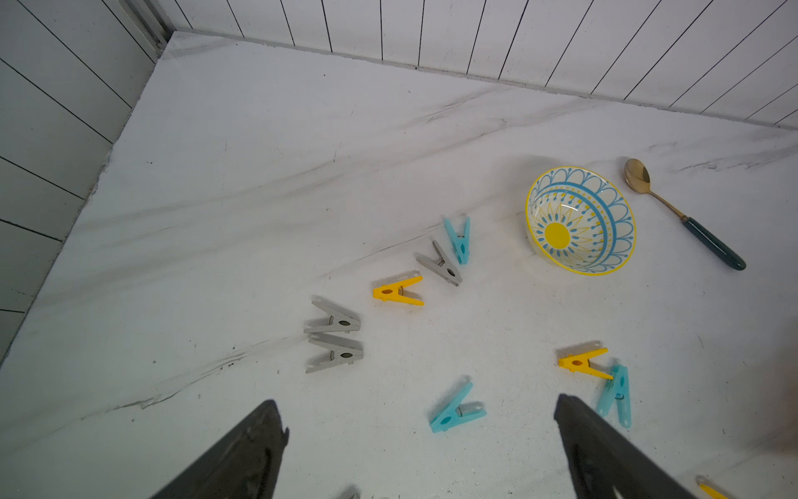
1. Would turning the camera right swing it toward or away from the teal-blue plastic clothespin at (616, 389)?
toward
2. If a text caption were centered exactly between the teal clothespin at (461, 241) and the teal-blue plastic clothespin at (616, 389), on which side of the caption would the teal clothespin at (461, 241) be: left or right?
left
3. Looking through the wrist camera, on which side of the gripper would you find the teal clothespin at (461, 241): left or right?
right
